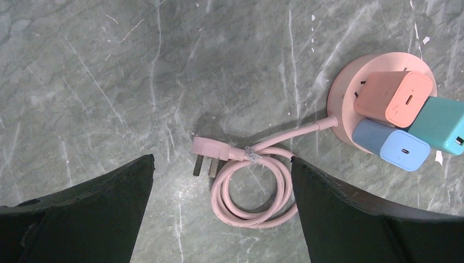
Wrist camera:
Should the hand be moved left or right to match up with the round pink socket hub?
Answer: right
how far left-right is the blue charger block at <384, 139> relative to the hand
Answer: right 13.1 centimeters
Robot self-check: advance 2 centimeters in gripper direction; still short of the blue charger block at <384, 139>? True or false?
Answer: true
